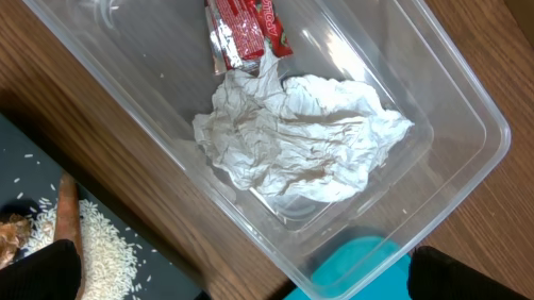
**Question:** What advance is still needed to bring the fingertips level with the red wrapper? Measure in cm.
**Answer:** It's 21.4 cm.

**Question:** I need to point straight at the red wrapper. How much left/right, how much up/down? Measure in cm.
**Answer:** You'd go 0.3 cm left and 3.5 cm up.

